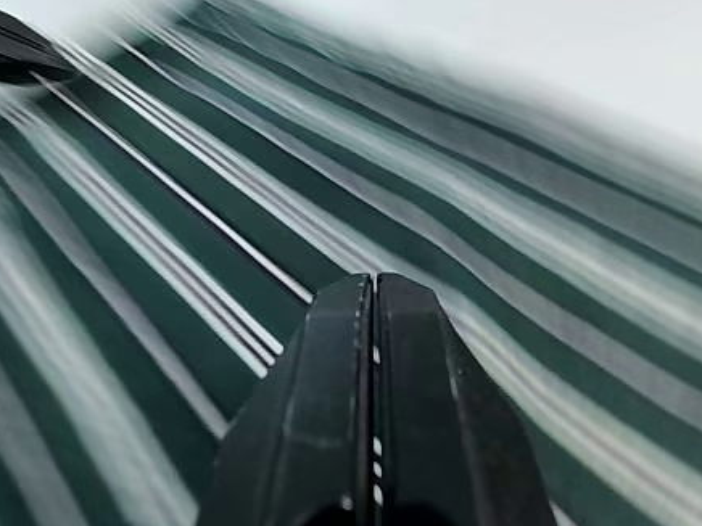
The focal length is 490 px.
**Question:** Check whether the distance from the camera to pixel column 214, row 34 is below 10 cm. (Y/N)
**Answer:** N

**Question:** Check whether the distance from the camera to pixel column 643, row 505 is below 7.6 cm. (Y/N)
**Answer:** N

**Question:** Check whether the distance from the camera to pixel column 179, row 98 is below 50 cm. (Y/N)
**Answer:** Y

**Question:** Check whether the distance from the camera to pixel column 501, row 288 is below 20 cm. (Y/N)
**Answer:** Y

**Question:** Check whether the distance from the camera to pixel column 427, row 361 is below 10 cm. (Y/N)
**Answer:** Y

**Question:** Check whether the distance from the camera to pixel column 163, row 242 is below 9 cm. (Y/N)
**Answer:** N

